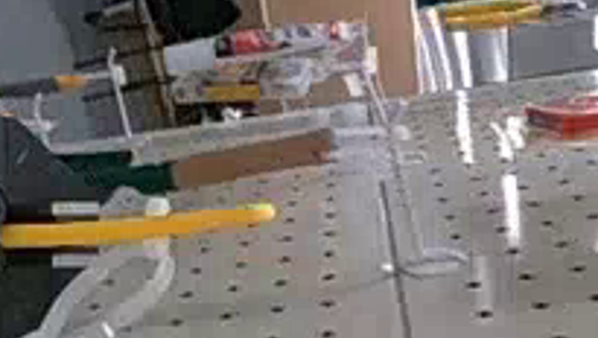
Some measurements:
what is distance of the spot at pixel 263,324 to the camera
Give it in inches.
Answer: I'd say 13.3 in.
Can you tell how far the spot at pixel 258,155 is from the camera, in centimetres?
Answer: Looks like 33.8 cm.
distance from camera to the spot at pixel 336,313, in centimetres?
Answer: It's roughly 33.8 cm from the lens.
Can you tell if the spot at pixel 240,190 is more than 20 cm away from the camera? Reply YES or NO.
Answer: YES
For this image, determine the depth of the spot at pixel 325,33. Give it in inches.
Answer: Maybe 25.6 in.
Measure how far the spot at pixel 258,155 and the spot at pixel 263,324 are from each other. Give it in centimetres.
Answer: I'd say 9.1 cm.
